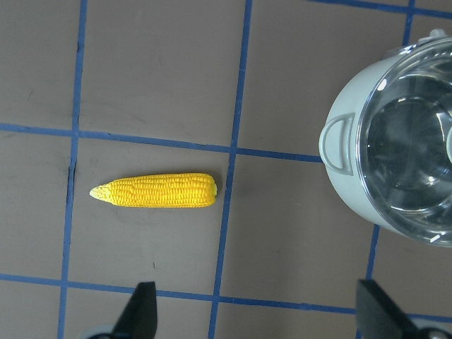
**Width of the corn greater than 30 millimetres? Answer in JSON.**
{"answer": true}

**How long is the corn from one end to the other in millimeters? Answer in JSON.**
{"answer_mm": 182}

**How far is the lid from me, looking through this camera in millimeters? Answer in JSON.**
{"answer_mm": 460}

